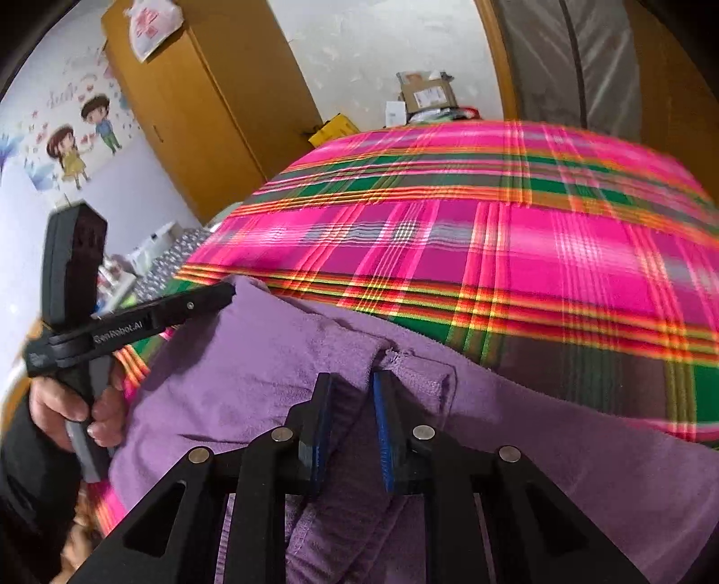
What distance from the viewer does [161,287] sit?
0.49m

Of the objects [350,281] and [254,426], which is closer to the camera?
[254,426]

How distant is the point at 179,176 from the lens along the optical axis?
1072 millimetres

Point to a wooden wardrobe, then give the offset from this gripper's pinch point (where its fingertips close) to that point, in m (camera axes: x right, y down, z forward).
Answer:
(215,103), offset (-0.578, -0.865, 0.649)

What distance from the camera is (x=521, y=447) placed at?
8.1cm

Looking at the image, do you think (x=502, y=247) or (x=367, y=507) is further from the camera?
(x=502, y=247)

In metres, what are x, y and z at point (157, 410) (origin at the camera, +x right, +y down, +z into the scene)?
(-0.151, 0.076, 0.156)

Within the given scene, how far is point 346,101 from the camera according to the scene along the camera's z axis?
1147 millimetres

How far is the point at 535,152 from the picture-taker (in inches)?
10.07

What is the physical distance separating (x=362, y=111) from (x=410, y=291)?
1.41m

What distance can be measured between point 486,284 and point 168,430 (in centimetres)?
23.2

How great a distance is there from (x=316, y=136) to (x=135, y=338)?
1.39 metres

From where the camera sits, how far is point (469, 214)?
206 mm

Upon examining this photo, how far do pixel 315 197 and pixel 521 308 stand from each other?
27.1 cm

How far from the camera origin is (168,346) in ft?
0.61

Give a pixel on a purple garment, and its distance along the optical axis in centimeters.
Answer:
(278,359), 14.7 centimeters

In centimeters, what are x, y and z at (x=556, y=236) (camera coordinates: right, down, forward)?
(14.5, -5.3, 16.1)

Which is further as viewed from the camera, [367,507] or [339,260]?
[339,260]

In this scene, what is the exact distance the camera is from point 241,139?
3.021 feet
